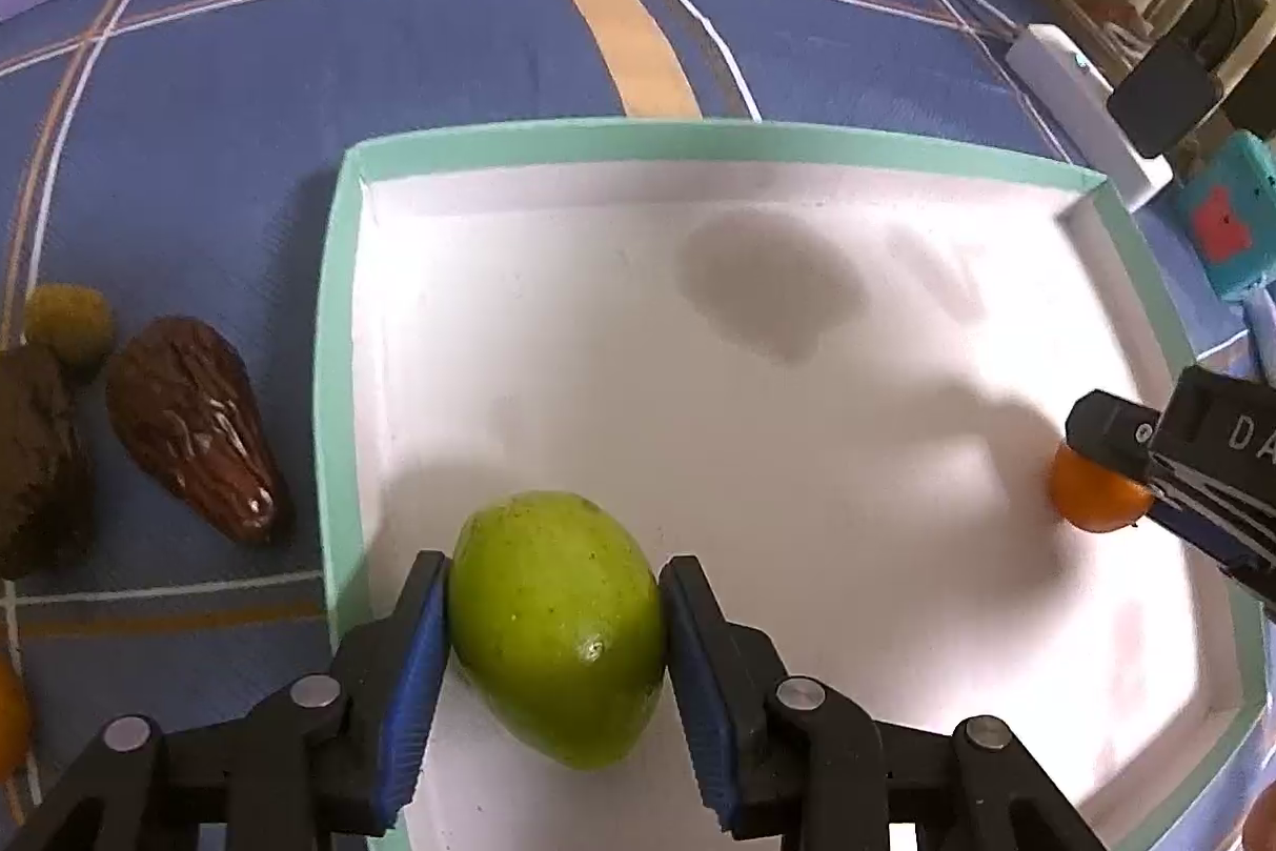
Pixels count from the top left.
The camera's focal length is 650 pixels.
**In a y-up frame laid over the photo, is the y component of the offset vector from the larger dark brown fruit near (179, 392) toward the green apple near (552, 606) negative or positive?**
negative

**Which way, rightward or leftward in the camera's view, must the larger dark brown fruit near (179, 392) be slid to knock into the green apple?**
rightward

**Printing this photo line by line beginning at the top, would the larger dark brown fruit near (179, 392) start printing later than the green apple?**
no

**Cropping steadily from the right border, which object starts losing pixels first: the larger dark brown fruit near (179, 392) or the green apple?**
the green apple

